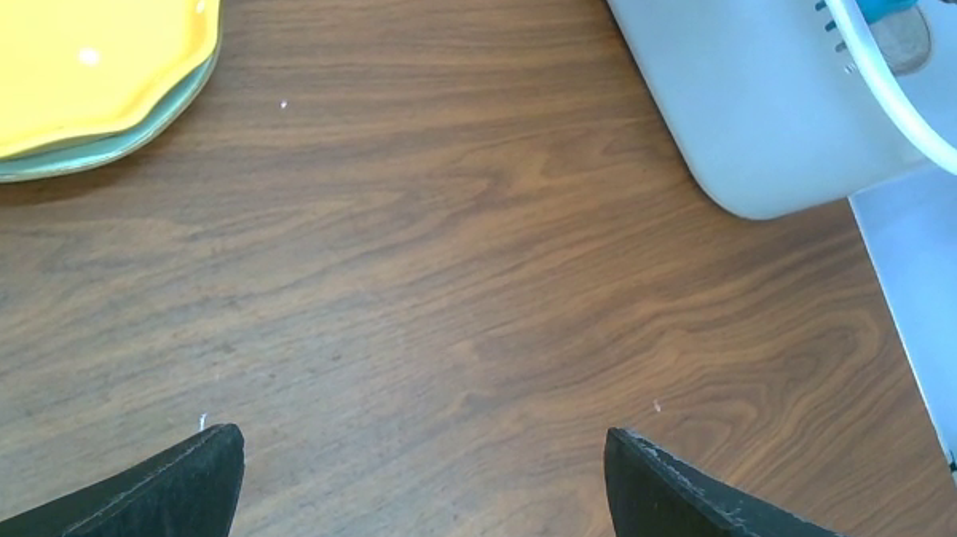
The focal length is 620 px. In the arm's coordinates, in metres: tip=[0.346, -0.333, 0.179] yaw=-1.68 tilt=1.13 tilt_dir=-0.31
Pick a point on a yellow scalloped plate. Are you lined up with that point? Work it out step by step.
Yellow scalloped plate: pixel (61, 47)
Where the gripper would land, going straight down: (297, 467)
Offset right in the picture ≈ -0.115 m
Offset up in the picture ≈ 0.169 m
Picture right, in the arm's axes = (cos(yaw), sin(yaw)) = (cos(-1.68), sin(-1.68)) = (-0.109, -0.994)
Picture up, in the arm's axes = (-sin(yaw), cos(yaw)) = (0.994, -0.109)
Move = offset right · picture right + offset up · picture up = -0.115 · (-0.109, -0.994) + 0.169 · (0.994, -0.109) = (0.181, 0.096) m
Target = tip + move = (0.346, -0.333) + (0.181, 0.096) = (0.527, -0.237) m
Distance to move = √(0.181² + 0.096²) = 0.205 m
Lined up (within 0.02 m)? 0.205 ≥ 0.02, so no
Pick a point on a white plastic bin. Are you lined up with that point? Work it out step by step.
White plastic bin: pixel (788, 120)
Where the gripper would land, going straight down: (297, 467)
Offset right in the picture ≈ 0.242 m
Offset up in the picture ≈ 0.193 m
Picture right, in the arm's axes = (cos(yaw), sin(yaw)) = (cos(-1.68), sin(-1.68)) = (-0.109, -0.994)
Picture up, in the arm's axes = (-sin(yaw), cos(yaw)) = (0.994, -0.109)
Move = offset right · picture right + offset up · picture up = 0.242 · (-0.109, -0.994) + 0.193 · (0.994, -0.109) = (0.165, -0.262) m
Target = tip + move = (0.346, -0.333) + (0.165, -0.262) = (0.511, -0.595) m
Distance to move = √(0.165² + (-0.262)²) = 0.310 m
Lined up (within 0.02 m)? 0.310 ≥ 0.02, so no
